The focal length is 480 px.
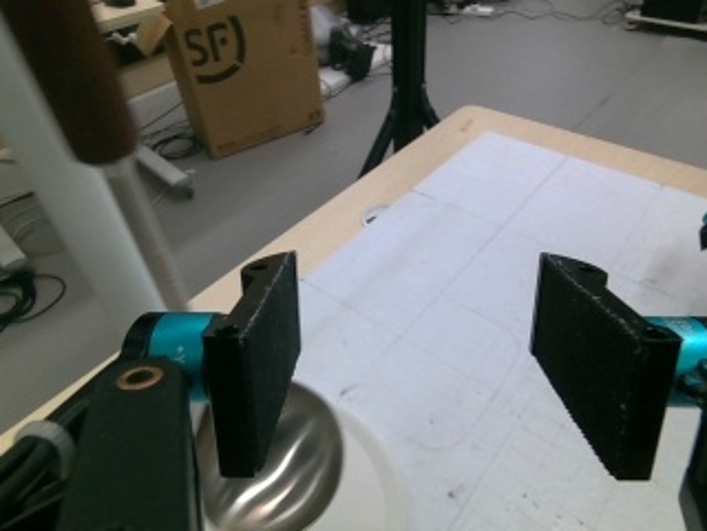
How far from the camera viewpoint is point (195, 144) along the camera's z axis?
2078 mm

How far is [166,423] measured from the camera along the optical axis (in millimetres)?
61

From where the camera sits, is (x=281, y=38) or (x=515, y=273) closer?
(x=515, y=273)

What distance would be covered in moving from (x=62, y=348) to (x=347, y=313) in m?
1.186

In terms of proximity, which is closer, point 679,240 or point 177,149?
point 679,240

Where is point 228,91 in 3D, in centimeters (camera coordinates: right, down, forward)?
(-47.0, -65.5, 182.7)

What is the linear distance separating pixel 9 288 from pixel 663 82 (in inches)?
111.92

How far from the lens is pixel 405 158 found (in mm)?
707

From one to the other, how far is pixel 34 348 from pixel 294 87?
51.33 inches

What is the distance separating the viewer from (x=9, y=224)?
1.762 metres

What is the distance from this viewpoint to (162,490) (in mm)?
52

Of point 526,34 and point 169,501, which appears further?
point 526,34

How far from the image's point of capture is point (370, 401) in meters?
0.401

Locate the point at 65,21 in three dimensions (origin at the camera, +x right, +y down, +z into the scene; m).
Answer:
(-0.056, -0.048, 0.095)

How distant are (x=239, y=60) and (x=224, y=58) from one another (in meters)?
0.059

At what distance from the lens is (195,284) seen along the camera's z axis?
4.818ft

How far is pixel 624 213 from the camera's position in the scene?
561mm

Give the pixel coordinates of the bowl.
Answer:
(279, 470)
